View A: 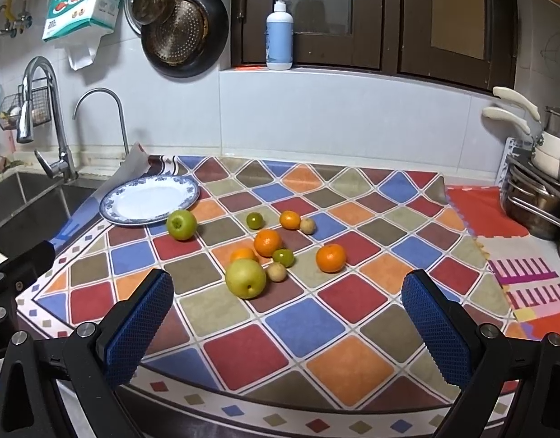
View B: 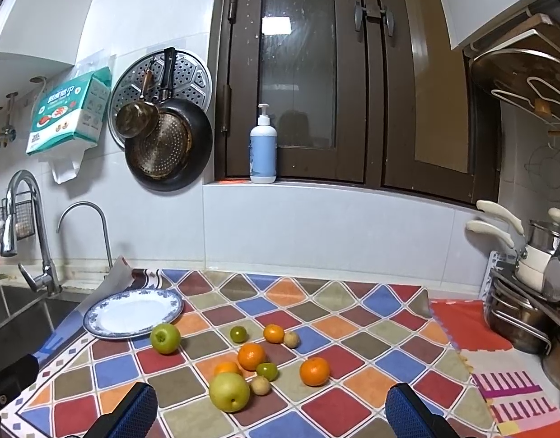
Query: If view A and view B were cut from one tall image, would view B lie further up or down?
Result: up
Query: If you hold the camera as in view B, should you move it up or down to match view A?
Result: down
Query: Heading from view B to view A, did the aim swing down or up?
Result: down
